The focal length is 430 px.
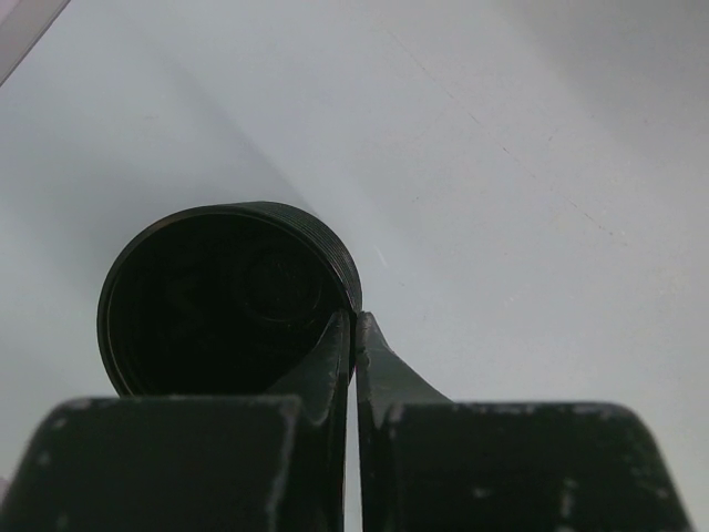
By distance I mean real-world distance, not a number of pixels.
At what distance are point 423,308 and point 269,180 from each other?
131mm

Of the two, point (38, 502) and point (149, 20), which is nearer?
point (38, 502)

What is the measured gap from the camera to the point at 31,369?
0.305 m

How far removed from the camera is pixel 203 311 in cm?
20.4

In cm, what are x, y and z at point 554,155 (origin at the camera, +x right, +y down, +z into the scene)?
(12.2, -7.1, 26.9)

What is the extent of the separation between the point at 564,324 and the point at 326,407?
0.261m

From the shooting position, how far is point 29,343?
301 millimetres

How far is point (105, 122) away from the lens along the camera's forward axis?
0.893 ft

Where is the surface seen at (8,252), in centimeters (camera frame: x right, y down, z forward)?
(-23.7, -1.2, 29.0)

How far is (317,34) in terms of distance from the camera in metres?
0.259

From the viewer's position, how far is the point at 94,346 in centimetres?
30.1

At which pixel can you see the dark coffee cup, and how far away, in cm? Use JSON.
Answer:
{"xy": [223, 300], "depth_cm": 22.0}

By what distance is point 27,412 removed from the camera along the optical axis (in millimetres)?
311

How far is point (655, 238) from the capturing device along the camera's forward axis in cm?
27.7

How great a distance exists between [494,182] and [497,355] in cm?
11.6

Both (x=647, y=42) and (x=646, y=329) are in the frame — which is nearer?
(x=647, y=42)

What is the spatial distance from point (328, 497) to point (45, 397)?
33.5 centimetres

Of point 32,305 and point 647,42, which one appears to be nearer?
point 647,42
